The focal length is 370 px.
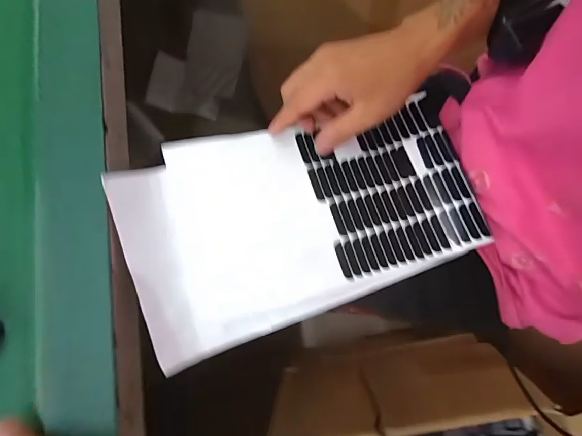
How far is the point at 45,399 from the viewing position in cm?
28.6

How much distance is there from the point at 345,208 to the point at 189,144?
16.0cm

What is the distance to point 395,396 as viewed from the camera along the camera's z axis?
640mm

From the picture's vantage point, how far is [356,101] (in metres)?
0.31

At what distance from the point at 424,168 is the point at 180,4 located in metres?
1.02

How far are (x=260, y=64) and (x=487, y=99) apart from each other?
745mm

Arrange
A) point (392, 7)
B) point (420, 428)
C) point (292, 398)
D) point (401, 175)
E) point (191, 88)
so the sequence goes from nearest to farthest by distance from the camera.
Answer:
point (401, 175), point (420, 428), point (392, 7), point (292, 398), point (191, 88)

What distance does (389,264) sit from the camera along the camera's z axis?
340 millimetres

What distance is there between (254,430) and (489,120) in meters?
0.57

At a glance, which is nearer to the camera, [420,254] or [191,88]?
[420,254]

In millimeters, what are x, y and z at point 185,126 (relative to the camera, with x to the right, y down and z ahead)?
(-301, -261, 1052)

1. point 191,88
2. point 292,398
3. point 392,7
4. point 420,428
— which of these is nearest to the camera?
point 420,428

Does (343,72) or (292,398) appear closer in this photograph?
(343,72)

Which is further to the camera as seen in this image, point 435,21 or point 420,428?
point 420,428

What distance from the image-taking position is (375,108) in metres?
0.32

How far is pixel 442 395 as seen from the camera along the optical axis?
24.61 inches

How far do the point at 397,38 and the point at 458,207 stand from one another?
162 mm

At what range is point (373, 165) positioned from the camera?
0.37 meters

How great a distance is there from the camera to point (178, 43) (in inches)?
43.40

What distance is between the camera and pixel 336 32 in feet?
2.08

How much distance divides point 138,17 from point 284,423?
1087 mm

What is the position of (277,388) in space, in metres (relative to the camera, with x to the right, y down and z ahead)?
(-0.025, 0.316, 0.682)

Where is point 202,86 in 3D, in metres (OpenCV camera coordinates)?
(-0.262, -0.389, 1.085)
